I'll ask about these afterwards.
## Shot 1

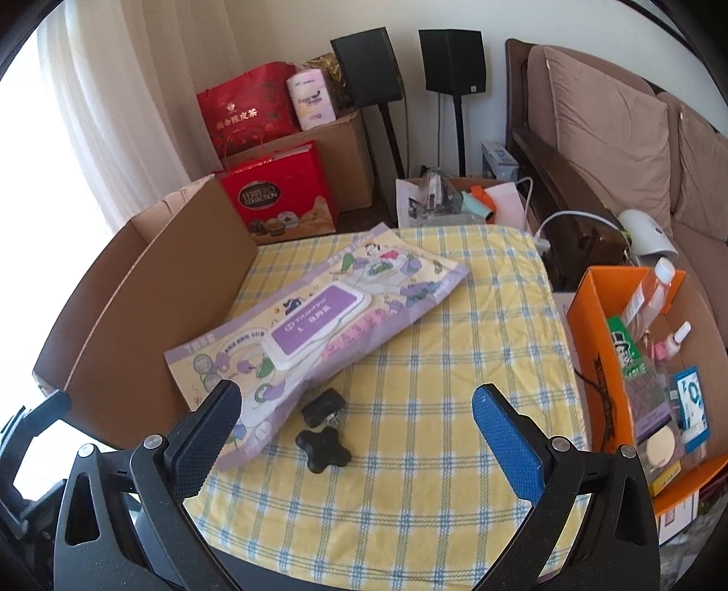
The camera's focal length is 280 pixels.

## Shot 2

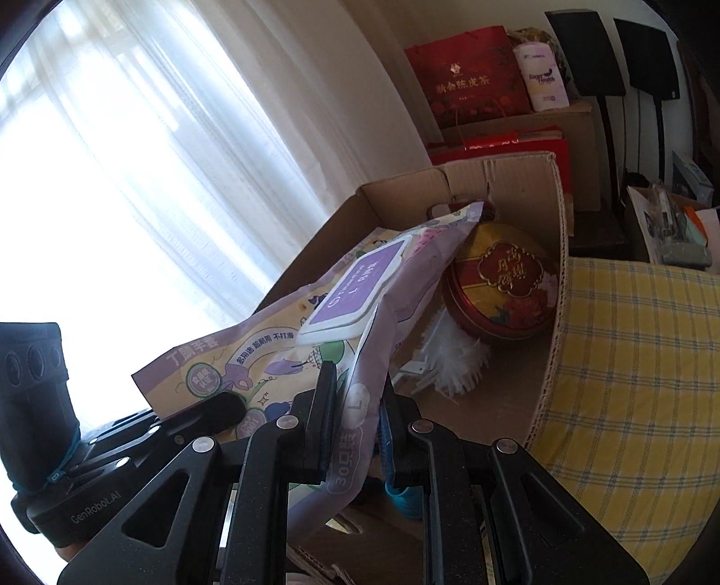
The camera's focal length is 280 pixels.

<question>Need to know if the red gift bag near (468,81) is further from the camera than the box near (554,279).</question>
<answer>Yes</answer>
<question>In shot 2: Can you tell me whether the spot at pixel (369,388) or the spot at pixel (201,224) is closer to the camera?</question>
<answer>spot at pixel (369,388)</answer>
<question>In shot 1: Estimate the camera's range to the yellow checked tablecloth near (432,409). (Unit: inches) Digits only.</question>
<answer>8.3</answer>
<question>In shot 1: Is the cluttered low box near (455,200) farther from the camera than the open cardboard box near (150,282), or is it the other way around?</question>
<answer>cluttered low box</answer>
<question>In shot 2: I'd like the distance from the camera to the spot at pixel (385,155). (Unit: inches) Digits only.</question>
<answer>15.7</answer>
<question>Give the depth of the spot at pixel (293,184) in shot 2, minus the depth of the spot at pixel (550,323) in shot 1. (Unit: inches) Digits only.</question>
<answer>3.2</answer>
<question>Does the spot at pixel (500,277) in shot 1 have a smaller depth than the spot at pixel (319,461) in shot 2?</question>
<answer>No</answer>
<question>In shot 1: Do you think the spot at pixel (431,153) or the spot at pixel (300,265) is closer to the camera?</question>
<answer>spot at pixel (300,265)</answer>
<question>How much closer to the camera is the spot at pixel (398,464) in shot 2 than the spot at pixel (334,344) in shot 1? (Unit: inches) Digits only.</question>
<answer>6.6</answer>
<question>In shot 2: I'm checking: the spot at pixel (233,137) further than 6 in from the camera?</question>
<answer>Yes</answer>
